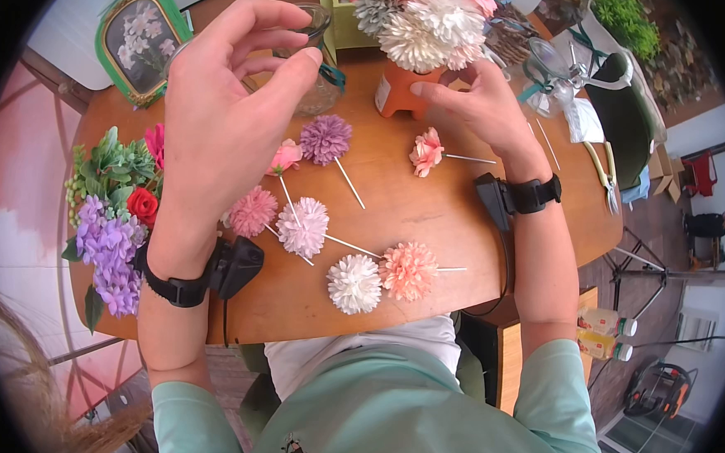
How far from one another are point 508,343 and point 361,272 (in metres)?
0.451

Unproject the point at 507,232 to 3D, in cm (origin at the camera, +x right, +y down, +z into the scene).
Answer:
(18.7, 0.6, 29.0)

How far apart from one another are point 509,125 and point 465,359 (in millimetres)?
510

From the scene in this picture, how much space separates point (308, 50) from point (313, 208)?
0.559ft

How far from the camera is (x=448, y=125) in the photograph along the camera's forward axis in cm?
31.3

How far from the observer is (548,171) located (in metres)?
0.209

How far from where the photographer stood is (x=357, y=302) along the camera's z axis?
0.260 metres

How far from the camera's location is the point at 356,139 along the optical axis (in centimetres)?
32.3

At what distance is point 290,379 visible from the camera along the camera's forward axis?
0.449 m

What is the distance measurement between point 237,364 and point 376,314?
106.1 centimetres

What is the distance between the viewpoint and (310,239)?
0.858ft

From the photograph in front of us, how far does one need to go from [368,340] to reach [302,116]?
421mm

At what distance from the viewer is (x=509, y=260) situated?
0.295 meters

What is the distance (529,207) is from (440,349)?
0.367 m

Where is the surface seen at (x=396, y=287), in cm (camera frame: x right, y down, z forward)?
(3.6, 6.4, 26.0)

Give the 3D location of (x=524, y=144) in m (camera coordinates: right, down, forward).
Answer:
(0.159, -0.083, 0.205)

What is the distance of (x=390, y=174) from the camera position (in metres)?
0.318

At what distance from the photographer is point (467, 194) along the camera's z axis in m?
0.321
